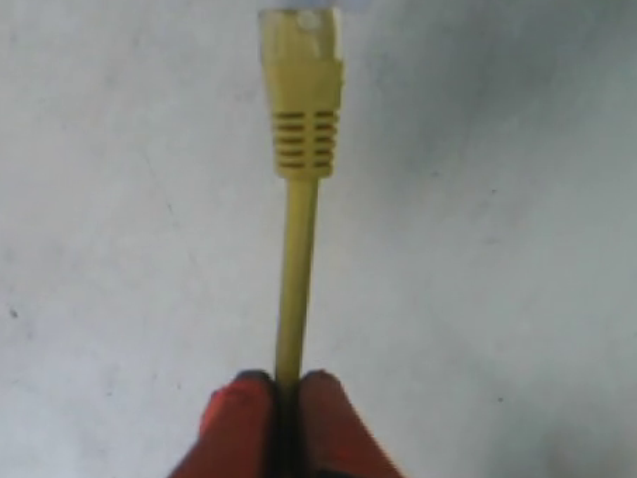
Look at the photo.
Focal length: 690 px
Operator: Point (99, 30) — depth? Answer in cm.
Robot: 16.4 centimetres
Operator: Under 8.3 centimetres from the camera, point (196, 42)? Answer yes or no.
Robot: no
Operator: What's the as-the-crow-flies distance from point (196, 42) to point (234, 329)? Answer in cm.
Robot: 7.2 centimetres
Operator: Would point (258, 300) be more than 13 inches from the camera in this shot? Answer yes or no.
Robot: no
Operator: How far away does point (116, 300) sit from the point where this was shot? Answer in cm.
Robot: 17.6 centimetres
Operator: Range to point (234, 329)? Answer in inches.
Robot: 7.0 inches
